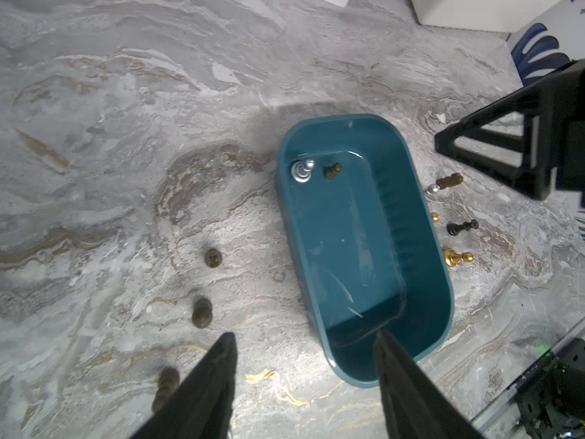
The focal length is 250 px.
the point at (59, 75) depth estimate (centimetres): 24.1
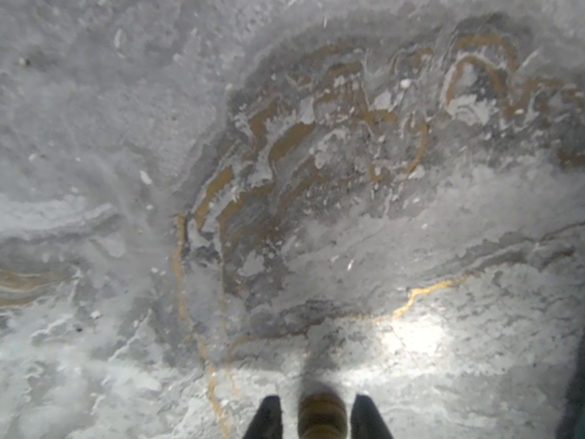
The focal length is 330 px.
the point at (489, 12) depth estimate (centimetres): 7.9
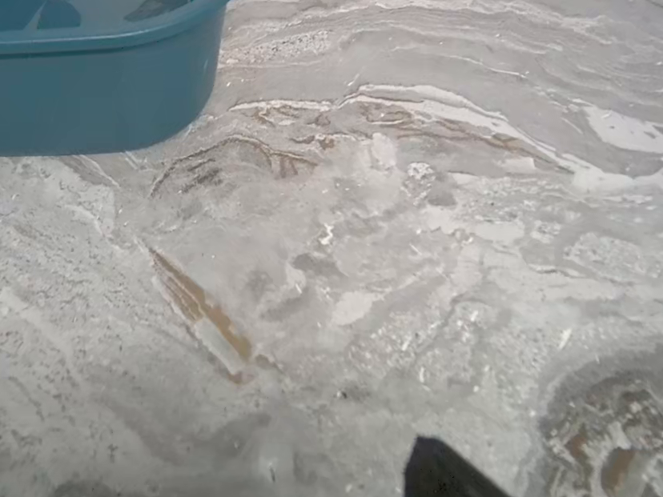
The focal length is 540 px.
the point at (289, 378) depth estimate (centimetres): 16.7
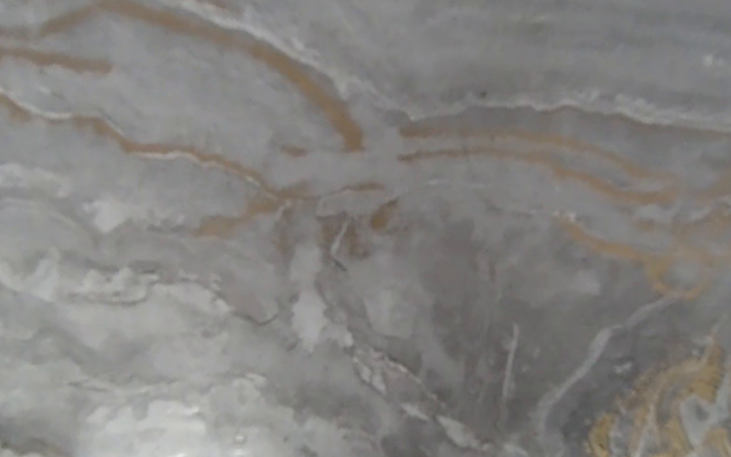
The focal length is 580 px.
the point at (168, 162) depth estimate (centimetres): 9.3
